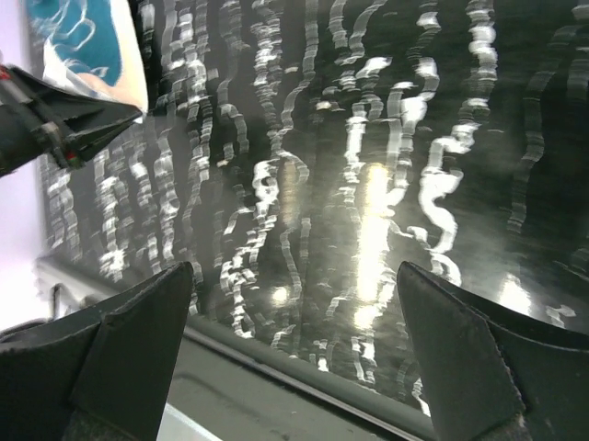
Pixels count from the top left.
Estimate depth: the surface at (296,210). about 35 centimeters
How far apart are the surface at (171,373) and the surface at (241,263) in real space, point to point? about 28 centimeters
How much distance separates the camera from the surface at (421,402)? about 31 centimeters
